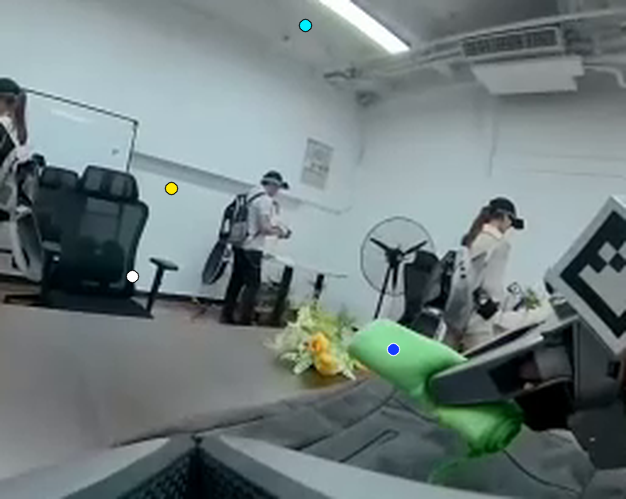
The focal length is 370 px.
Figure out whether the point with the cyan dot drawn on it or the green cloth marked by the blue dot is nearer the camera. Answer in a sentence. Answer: Comparing the green cloth marked by the blue dot and the point with the cyan dot drawn on it, the smaller distance from the camera belongs to the green cloth marked by the blue dot.
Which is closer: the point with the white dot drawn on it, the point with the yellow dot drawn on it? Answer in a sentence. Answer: Comparing the point with the white dot drawn on it with the point with the yellow dot drawn on it, the nearer to the camera is the point with the white dot drawn on it.
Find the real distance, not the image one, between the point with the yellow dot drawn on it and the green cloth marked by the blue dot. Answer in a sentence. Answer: The distance of the point with the yellow dot drawn on it from the green cloth marked by the blue dot is about 11.4 ft.
